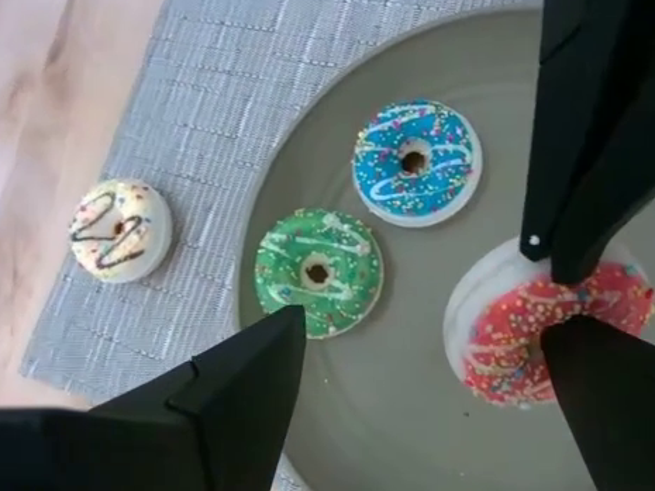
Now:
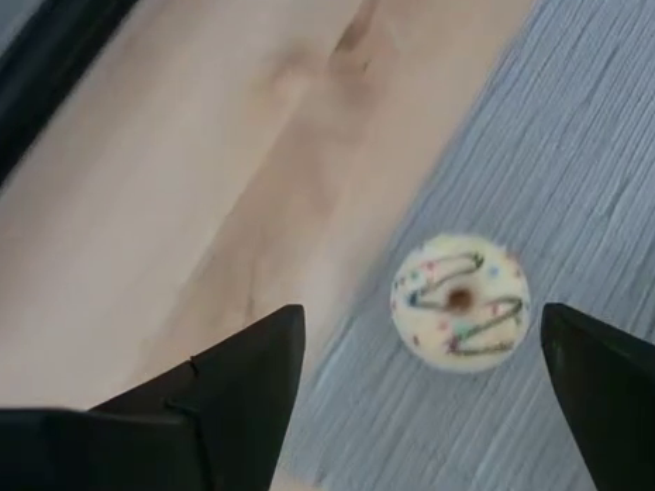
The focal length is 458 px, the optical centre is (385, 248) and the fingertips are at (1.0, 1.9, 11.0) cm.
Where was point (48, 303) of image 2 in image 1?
out of view
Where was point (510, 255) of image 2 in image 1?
[138, 185]
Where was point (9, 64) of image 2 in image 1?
out of view
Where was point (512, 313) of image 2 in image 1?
[134, 227]
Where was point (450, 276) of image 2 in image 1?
[102, 213]
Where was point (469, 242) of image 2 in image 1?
[108, 184]
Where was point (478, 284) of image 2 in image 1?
[120, 213]
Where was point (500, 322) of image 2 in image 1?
[128, 236]
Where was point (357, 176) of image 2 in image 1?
[67, 156]
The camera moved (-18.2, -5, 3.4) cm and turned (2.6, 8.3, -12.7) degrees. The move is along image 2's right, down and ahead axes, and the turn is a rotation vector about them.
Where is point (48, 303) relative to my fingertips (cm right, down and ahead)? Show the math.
Match in image 1: out of view, so can't triangulate
Depth ≈ 18.4 cm
Right of the camera ≈ -13.7 cm
Down from the camera ≈ 2.2 cm
Offset = (right, down, depth) - fingertips = (-13.7, 2.2, 18.4) - (1.0, 1.9, 11.0) = (-14.7, 0.3, 7.4) cm
Is that point where the fingertips would close? no
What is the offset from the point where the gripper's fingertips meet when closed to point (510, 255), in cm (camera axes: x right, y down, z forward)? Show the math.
Match in image 1: (138, 185)
Lens distortion: small
Corrected for the turn = (138, 185) rotated by (-2.6, -8.3, 12.7) degrees = (68, 136)
Parallax in x = 68 - 510 = -442 px
Pixels from centre = 68 - 385 = -317 px
Depth = (focal length · move right - pixels from centre · move ahead) / parallax = (458 · (-18.2) - (-317) · 3.4) / (-442) = (-8335.6 - (-1077.8)) / (-442) = -7257.8 / (-442) = 16.4 cm
Right of the camera = (x - centre x) · depth / focal length = (510 - 385) · 16.4 / 458 = 4.5 cm
Down from the camera = (y - centre y) · depth / focal length = (255 - 248) · 16.4 / 458 = 0.3 cm
Offset = (right, down, depth) - fingertips = (4.5, 0.3, 16.4) - (1.0, 1.9, 11.0) = (3.5, -1.6, 5.4) cm
Is that point where the fingertips would close? no
